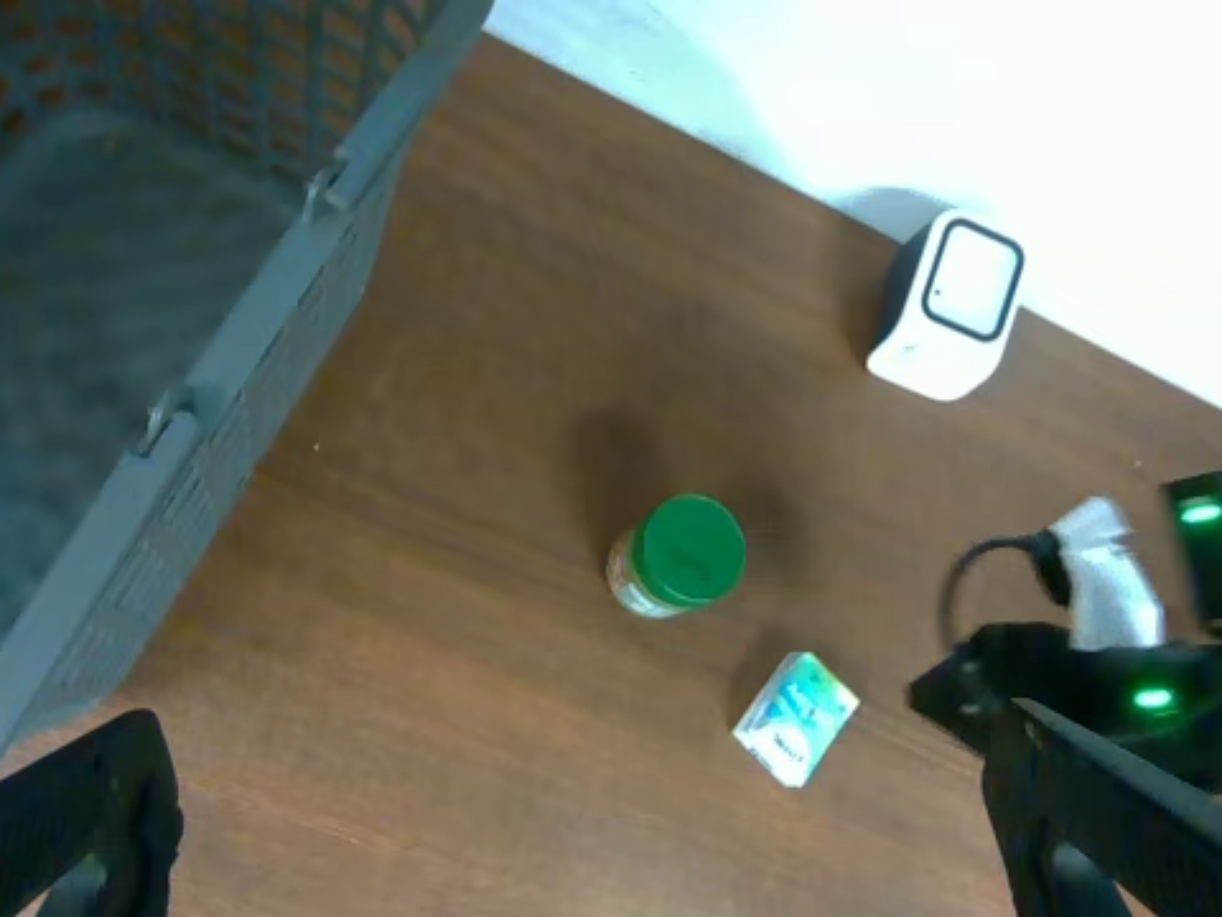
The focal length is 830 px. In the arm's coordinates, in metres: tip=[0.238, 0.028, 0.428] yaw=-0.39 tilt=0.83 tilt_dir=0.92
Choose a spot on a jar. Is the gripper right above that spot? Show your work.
Jar: at (675, 561)
Where the gripper would land: (388, 748)
Error right in the picture ≈ 0.157 m
Error up in the picture ≈ 0.108 m
Picture right, in the arm's axes = (cos(yaw), sin(yaw)) = (cos(-0.39), sin(-0.39)) = (0.925, -0.380)
Picture up, in the arm's axes = (-sin(yaw), cos(yaw)) = (0.380, 0.925)
Move = error right × picture right + error up × picture up = 0.157 × (0.925, -0.380) + 0.108 × (0.380, 0.925) = (0.186, 0.040) m
Target = tip + move = (0.238, 0.028) + (0.186, 0.040) = (0.424, 0.068) m
Length of the move = √(0.186² + 0.040²) = 0.190 m
Lined up (within 0.02 m)? 0.190 ≥ 0.02, so no
